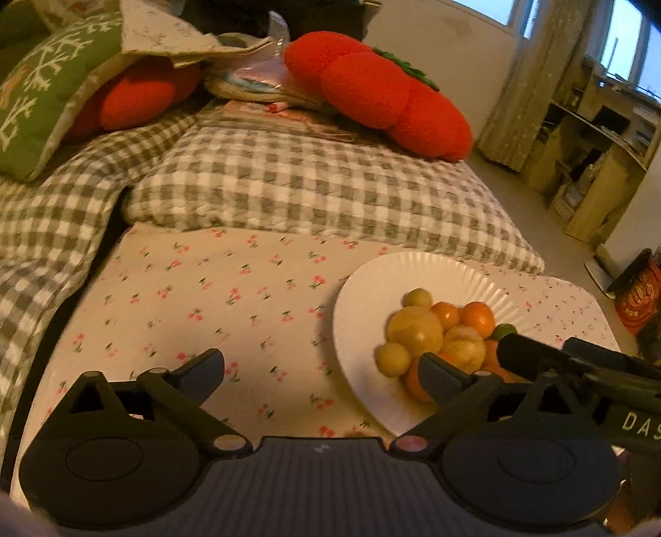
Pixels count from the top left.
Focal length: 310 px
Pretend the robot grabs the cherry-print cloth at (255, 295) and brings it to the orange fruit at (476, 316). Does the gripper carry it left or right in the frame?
right
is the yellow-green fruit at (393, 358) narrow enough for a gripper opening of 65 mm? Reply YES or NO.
YES.
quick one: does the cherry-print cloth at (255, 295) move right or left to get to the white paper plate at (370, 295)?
right
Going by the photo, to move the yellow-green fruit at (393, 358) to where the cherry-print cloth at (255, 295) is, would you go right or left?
left
